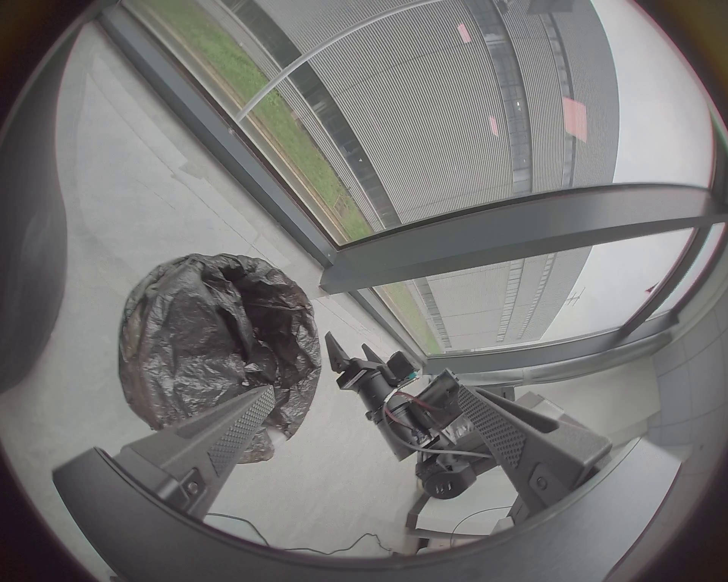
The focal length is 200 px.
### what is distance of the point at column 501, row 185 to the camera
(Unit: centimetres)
43.7 cm or so.

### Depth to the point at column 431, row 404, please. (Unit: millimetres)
Estimated at 217 mm.

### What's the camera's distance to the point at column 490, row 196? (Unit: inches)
That's 18.5 in.

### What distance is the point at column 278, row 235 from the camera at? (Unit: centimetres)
Roughly 53.7 cm from the viewpoint.

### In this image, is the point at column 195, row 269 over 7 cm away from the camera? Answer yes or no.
Yes.

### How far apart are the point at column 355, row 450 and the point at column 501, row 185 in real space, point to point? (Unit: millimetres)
1060 mm or so.

